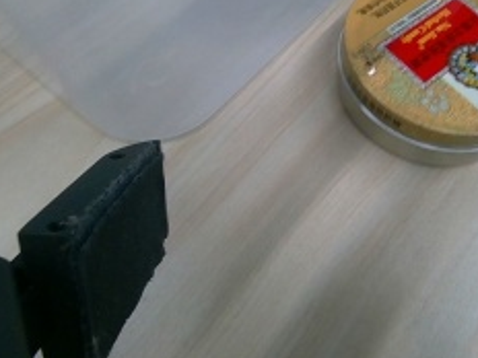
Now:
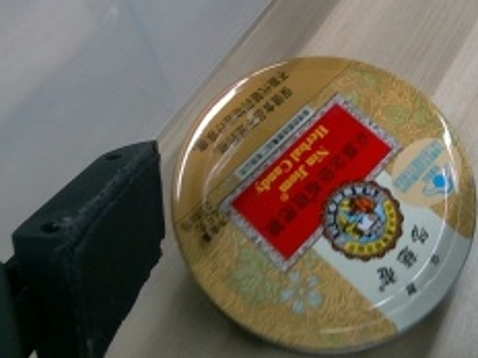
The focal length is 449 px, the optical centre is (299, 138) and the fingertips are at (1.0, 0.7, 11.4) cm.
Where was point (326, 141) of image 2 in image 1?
[449, 18]
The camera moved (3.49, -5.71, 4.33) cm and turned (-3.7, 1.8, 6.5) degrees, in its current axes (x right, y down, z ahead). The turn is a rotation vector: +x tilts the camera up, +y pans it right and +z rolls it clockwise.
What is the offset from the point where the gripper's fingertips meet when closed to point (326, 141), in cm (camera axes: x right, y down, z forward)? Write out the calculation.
Match in image 1: (449, 18)
Lens distortion: small
With the camera's turn undone = (449, 18) rotated by (3.7, -1.8, -6.5) degrees = (420, -28)
Parallax in y = -28 - 141 = -169 px
Pixels from centre = -28 - 138 = -166 px
Depth = (focal length · move down - pixels from centre · move ahead) / parallax = (449 · (-5.71) - (-166) · 4.33) / (-169) = (-2563.79 - (-718.78)) / (-169) = -1845.01 / (-169) = 10.9 cm
Right of the camera = (x - centre x) · depth / focal length = (326 - 299) · 10.9 / 449 = 0.7 cm
Down from the camera = (y - centre y) · depth / focal length = (141 - 138) · 10.9 / 449 = 0.1 cm
Offset = (right, down, depth) - fingertips = (0.7, 0.1, 10.9) - (1.0, 0.7, 11.4) = (-0.3, -0.6, -0.5) cm
Would the fingertips close on that exact spot? yes
